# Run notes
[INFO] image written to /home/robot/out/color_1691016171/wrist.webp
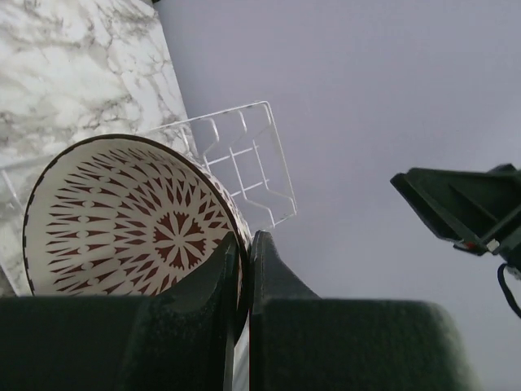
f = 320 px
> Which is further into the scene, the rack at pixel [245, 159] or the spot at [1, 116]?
rack at pixel [245, 159]
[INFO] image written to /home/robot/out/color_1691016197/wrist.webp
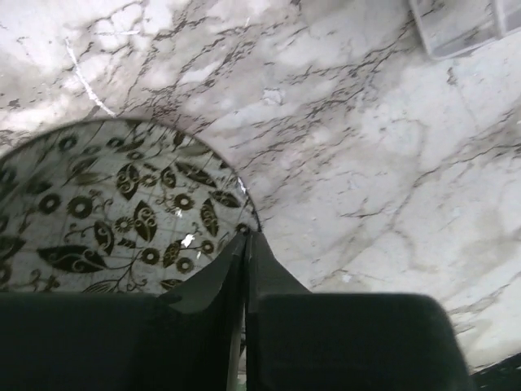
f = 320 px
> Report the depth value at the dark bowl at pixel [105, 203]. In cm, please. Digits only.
15.9
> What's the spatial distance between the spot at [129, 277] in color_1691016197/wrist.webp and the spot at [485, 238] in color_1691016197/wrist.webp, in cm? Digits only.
23.1
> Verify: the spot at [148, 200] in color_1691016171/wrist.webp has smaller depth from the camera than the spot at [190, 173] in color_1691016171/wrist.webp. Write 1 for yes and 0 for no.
0
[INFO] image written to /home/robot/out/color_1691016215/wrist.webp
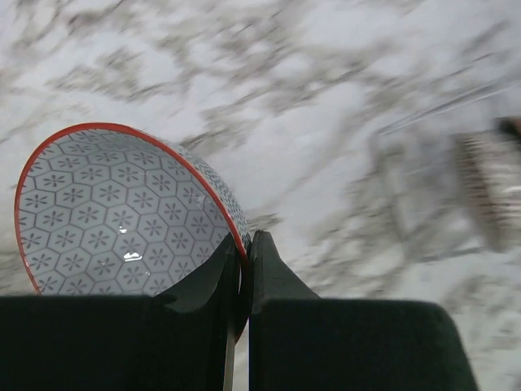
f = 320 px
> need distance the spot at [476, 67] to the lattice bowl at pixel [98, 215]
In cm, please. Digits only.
46.1
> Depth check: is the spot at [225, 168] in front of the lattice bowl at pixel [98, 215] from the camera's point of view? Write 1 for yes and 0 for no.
0
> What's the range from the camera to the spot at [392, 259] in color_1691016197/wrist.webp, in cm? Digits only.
20.9
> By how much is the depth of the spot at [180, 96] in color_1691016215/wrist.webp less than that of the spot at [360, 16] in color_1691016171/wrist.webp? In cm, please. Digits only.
30.2
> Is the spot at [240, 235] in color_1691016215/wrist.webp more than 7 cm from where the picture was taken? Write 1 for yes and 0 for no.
1
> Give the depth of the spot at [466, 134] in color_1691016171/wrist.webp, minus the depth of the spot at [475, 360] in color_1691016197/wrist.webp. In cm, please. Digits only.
30.5
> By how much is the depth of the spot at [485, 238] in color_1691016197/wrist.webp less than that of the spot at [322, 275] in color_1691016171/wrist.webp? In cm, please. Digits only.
48.3
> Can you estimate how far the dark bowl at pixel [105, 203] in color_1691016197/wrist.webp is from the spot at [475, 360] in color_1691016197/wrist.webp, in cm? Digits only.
30.5
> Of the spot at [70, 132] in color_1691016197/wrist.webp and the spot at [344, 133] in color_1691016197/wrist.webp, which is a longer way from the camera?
spot at [344, 133] in color_1691016197/wrist.webp
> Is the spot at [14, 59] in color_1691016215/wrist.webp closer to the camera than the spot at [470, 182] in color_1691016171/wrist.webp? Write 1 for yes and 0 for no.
1
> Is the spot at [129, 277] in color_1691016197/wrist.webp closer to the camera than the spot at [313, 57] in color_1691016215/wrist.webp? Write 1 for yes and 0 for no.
1
